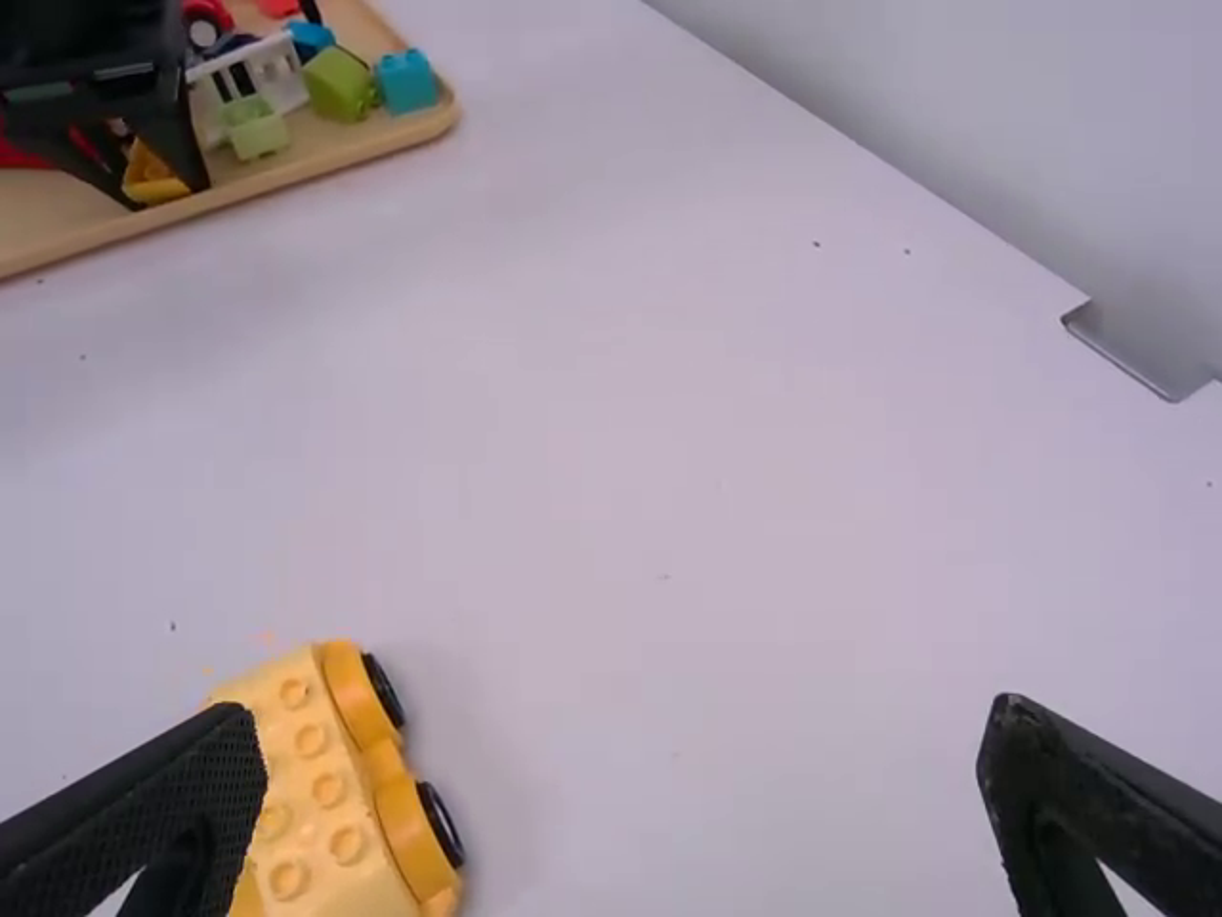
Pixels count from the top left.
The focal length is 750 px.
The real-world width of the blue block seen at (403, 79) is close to 3.6 cm.
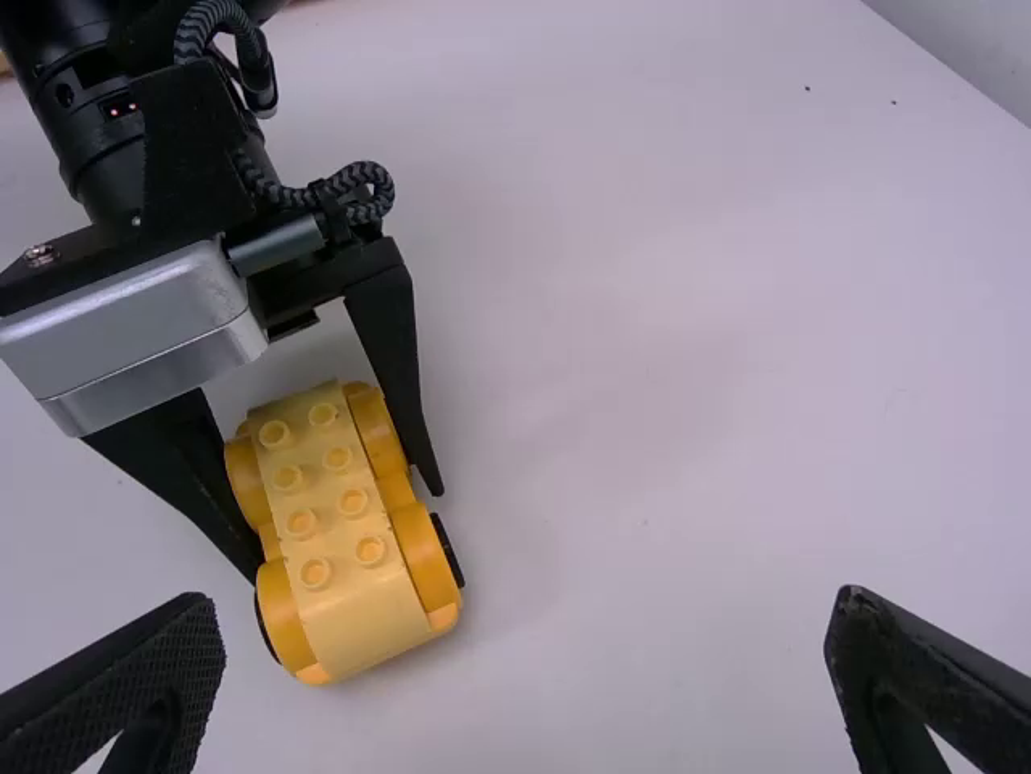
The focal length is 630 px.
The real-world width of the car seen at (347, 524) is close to 4.9 cm.
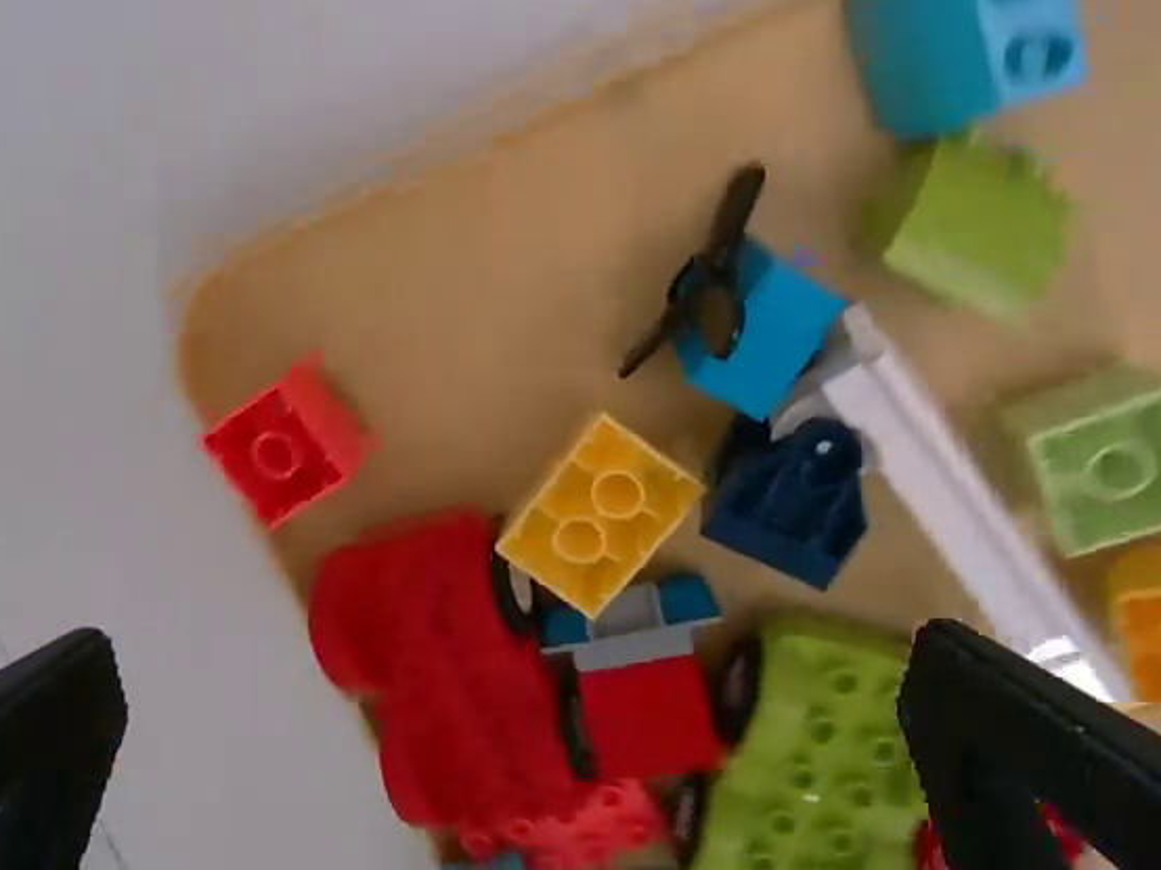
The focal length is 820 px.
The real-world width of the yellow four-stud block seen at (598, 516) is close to 3.4 cm.
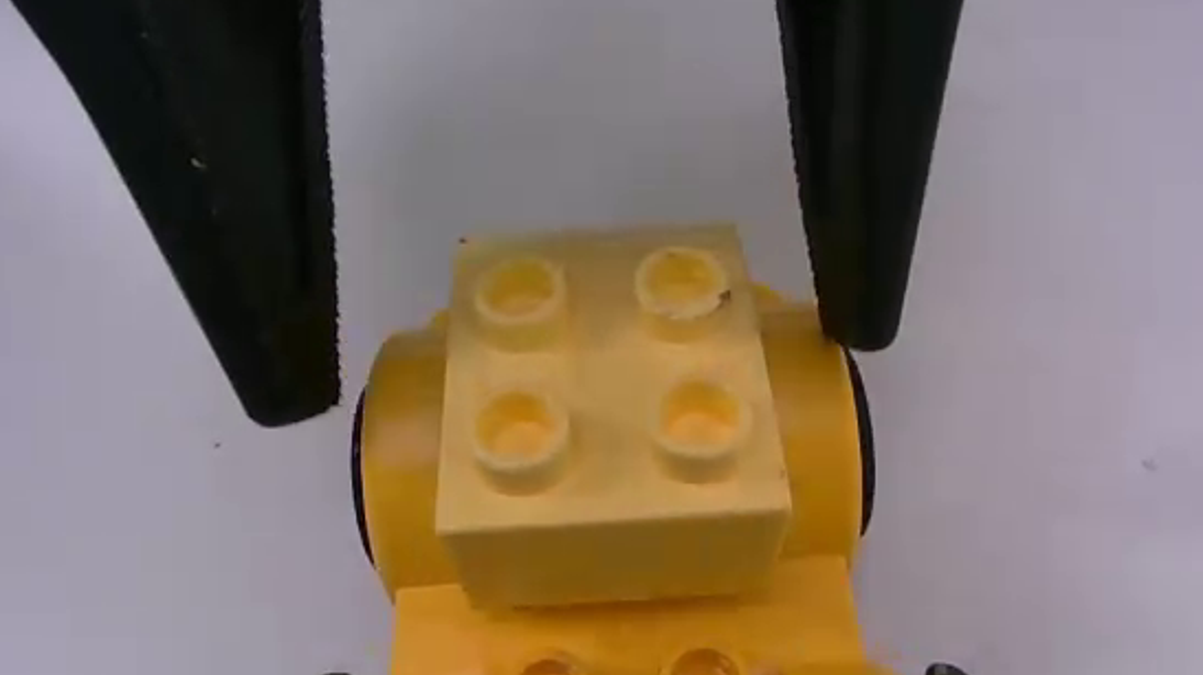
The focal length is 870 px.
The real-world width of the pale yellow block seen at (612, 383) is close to 3.2 cm.
